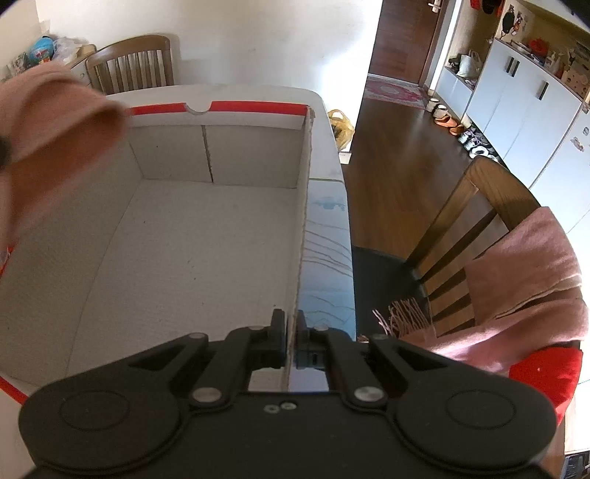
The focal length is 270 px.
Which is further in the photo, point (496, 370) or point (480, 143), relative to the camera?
point (480, 143)

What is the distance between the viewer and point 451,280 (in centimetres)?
52.1

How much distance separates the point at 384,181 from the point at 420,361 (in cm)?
154.0

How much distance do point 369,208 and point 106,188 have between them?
4.123 feet

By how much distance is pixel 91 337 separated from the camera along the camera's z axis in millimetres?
197

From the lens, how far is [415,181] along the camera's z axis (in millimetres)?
1488

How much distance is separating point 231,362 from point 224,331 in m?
0.15

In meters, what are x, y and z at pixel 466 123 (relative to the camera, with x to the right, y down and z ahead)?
(1.534, -1.132, 1.844)

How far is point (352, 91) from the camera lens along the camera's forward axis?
1099mm

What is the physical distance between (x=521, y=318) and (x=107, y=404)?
1.445 ft

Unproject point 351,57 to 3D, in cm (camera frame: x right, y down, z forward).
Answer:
(26.0, -84.6, 94.7)

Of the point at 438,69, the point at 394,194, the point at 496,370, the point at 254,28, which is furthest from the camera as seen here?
the point at 438,69

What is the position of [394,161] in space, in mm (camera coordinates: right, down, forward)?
(646, -572, 1575)

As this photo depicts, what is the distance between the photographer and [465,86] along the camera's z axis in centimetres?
170.8

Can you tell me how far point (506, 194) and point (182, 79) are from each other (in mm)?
1296

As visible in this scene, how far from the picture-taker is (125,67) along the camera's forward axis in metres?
0.85

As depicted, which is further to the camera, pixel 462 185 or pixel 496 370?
pixel 462 185

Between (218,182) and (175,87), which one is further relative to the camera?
(175,87)

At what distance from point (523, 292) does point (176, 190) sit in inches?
19.41

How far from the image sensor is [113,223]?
25.7cm

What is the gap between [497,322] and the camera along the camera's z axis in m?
0.32

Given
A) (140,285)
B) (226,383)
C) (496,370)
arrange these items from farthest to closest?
1. (496,370)
2. (140,285)
3. (226,383)

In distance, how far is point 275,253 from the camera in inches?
10.26
